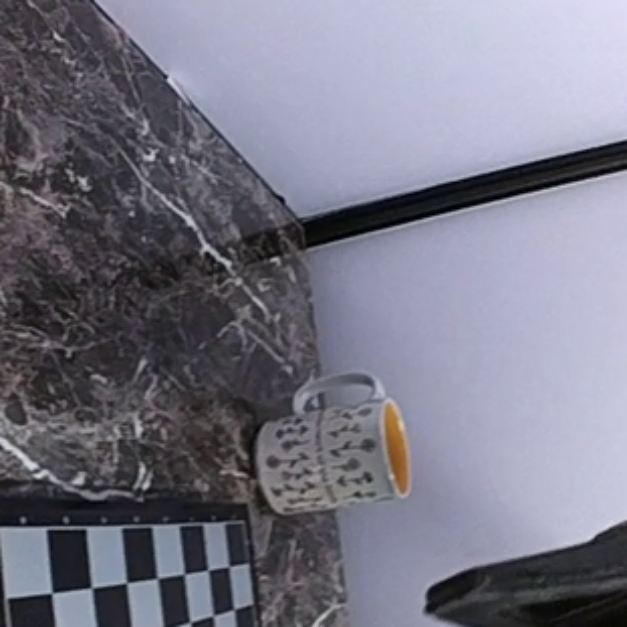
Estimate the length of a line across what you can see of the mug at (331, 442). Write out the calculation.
Physical size ≈ 13.6 cm
Opposite edges: (254, 455), (403, 430)
Apparent size = sqrt((403 - 254)^2 + (455 - 430)^2) = 151 px
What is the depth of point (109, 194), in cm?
46.6
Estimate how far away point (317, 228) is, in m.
0.94
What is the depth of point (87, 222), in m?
0.43
